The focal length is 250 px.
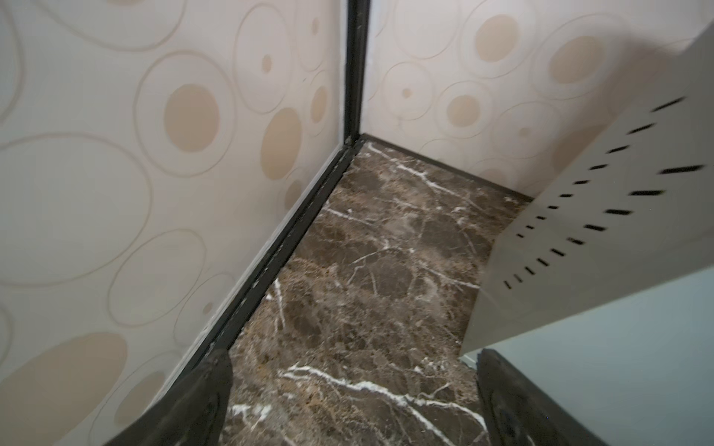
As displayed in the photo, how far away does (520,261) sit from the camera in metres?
0.294

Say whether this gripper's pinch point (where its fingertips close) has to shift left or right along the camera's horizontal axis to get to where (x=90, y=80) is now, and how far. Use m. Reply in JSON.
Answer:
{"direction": "left", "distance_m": 0.167}

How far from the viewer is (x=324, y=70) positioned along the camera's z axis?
16.22 inches

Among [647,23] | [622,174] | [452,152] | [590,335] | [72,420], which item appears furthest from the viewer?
[452,152]

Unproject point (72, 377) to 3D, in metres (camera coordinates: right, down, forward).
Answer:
(-0.247, 0.126, 0.217)

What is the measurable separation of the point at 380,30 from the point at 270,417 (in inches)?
21.94

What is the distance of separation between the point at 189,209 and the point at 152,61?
0.425 ft

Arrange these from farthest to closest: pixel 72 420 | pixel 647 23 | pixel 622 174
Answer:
pixel 647 23 > pixel 72 420 > pixel 622 174

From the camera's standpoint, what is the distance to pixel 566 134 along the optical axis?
418 mm

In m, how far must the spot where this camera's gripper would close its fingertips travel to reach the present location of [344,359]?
0.255

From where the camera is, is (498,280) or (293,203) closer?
(498,280)

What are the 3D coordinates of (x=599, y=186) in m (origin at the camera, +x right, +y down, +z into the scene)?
(0.217, -0.030, 0.219)

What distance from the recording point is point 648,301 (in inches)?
5.21

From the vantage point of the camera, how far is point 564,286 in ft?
0.640

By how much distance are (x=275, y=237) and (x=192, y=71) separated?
0.928 feet

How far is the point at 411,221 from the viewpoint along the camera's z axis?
44.2 cm

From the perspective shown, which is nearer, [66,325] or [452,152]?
[66,325]

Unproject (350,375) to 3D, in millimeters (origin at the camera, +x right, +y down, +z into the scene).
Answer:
(-4, 179, 313)

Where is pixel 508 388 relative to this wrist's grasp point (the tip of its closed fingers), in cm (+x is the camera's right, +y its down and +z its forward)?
(4.8, -0.4, -1.8)

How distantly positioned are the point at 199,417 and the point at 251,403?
0.265 metres

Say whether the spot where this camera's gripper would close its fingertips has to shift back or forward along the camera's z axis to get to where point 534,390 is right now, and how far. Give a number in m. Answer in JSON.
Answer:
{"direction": "back", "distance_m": 0.023}

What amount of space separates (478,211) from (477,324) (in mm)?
214

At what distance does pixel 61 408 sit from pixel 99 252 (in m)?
0.144

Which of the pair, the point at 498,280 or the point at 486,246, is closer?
the point at 498,280

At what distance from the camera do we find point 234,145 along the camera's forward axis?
0.949 ft

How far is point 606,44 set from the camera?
326 mm

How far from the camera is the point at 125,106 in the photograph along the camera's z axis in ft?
0.588
